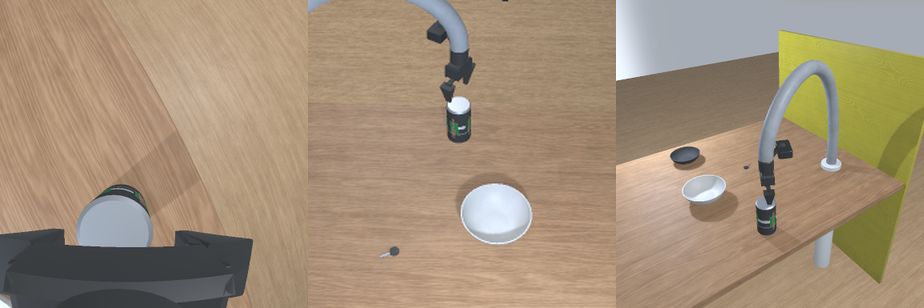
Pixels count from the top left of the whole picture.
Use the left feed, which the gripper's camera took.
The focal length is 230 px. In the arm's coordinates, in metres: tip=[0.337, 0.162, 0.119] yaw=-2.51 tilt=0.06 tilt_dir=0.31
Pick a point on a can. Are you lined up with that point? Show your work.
Can: at (115, 220)
Spot straight below the gripper: (121, 226)
Offset right in the image ≈ -0.005 m
Offset up in the image ≈ 0.005 m
Image right, in the arm's axes = (cos(yaw), sin(yaw)) = (cos(-2.51), sin(-2.51)) = (-0.807, -0.590)
Image up, in the arm's axes = (-sin(yaw), cos(yaw)) = (0.590, -0.807)
Move = offset right × image right + offset up × image up = -0.005 × (-0.807, -0.590) + 0.005 × (0.590, -0.807) = (0.007, -0.001) m
Goal = tip + move = (0.337, 0.162) + (0.007, -0.001) = (0.344, 0.161) m
Distance to move = √(0.007² + (-0.001)²) = 0.007 m
Lined up (within 0.02 m)? 0.007 < 0.02, so yes
